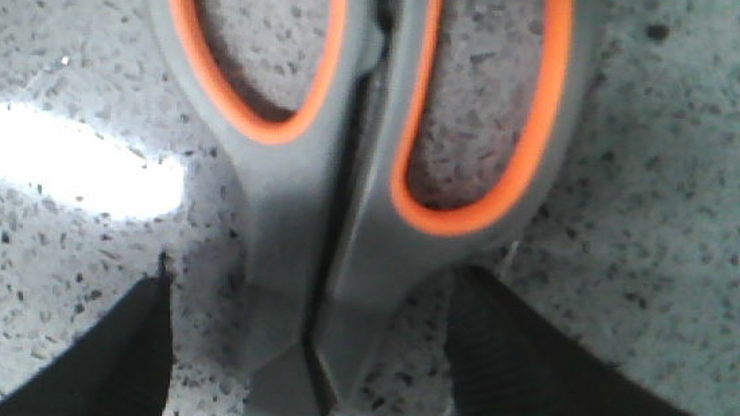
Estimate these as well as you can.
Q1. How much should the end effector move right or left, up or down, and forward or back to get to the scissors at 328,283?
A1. Right: 0.2 centimeters, up: 0.4 centimeters and forward: 0.6 centimeters.

